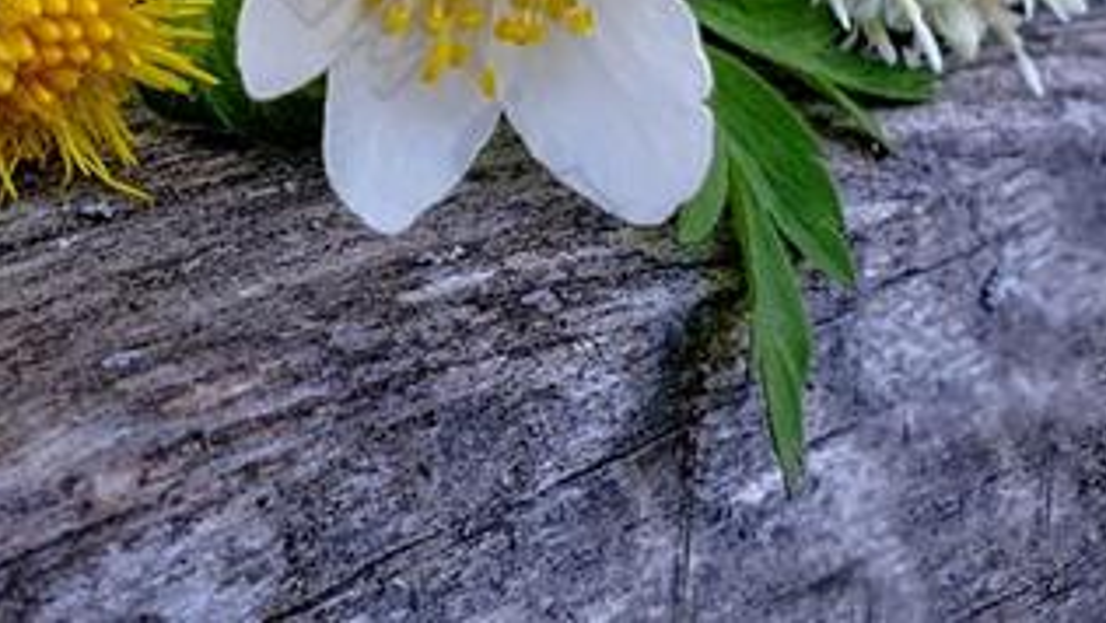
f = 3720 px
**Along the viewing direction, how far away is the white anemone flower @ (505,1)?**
Close to 21.3 centimeters.

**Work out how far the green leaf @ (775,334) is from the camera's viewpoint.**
The depth is 20.3 centimeters.

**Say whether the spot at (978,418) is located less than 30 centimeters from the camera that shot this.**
Yes

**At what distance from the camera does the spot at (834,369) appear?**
About 21.3 centimeters.

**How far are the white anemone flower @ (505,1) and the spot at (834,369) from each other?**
Best guess: 2.8 centimeters.

